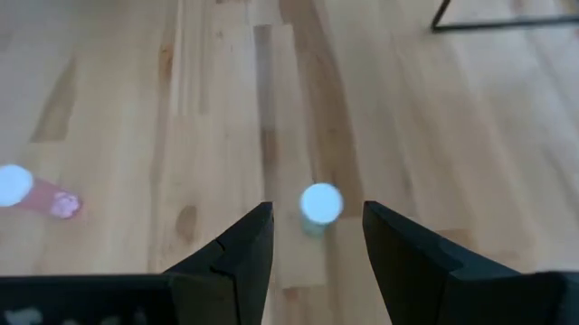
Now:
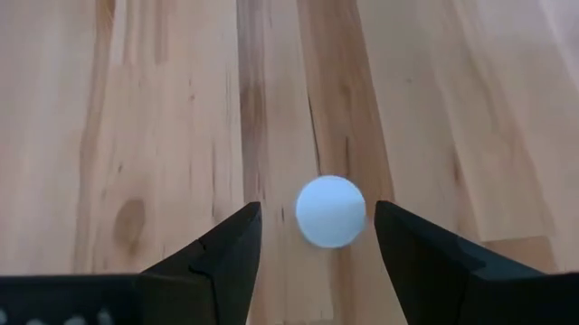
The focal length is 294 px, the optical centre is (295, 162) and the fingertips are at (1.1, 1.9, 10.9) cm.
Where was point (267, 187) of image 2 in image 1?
[278, 197]
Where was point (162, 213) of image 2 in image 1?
[207, 214]
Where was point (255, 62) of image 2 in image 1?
[269, 114]
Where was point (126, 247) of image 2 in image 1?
[184, 238]
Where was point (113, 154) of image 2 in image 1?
[173, 175]
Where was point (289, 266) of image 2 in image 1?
[294, 249]
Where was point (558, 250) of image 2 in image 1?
[477, 237]
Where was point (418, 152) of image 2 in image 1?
[381, 171]
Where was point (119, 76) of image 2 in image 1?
[176, 123]
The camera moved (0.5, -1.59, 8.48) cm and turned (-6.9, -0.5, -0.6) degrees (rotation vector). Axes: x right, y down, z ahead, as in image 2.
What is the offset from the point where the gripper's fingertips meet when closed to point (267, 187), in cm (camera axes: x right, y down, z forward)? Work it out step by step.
In image 1: (278, 197)
Lens distortion: small
Corrected for the turn = (278, 197) rotated by (6.9, 0.5, 0.6) degrees = (281, 161)
Shift in y = 161 - 187 = -26 px
Pixels from centre = 161 - 162 = -1 px
Depth = (focal length * move down - pixels from centre * move ahead) / shift = (294 * (-1.59) - (-1) * 8.48) / (-26) = (-467.46 - (-8.48)) / (-26) = -458.98 / (-26) = 17.7 cm
Right of the camera = (x - centre x) * depth / focal length = (267 - 295) * 17.7 / 294 = -1.7 cm
Down from the camera = (y - centre y) * depth / focal length = (187 - 162) * 17.7 / 294 = 1.5 cm
Offset = (right, down, depth) - fingertips = (-1.7, 1.5, 17.7) - (1.1, 1.9, 10.9) = (-2.8, -0.4, 6.8) cm
Is that point where the fingertips would close? no
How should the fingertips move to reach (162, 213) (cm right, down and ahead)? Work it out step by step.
In image 1: (207, 214)
Lens distortion: small
Corrected for the turn = (207, 214) rotated by (6.9, 0.5, 0.6) degrees = (211, 177)
Shift in x = 211 - 162 = 49 px
Pixels from centre = 211 - 295 = -84 px
Depth = (focal length * move right - pixels from centre * move ahead) / shift = (294 * 0.5 - (-84) * 8.48) / 49 = (147 - (-712.32)) / 49 = 859.32 / 49 = 17.5 cm
Right of the camera = (x - centre x) * depth / focal length = (162 - 295) * 17.5 / 294 = -7.9 cm
Down from the camera = (y - centre y) * depth / focal length = (213 - 162) * 17.5 / 294 = 3.0 cm
Offset = (right, down, depth) - fingertips = (-7.9, 3.0, 17.5) - (1.1, 1.9, 10.9) = (-9.0, 1.1, 6.6) cm
Is that point where the fingertips would close? no
